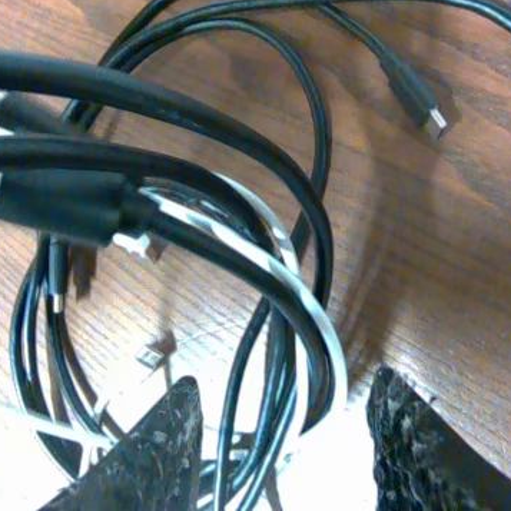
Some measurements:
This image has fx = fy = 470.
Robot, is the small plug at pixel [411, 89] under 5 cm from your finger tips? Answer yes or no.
no
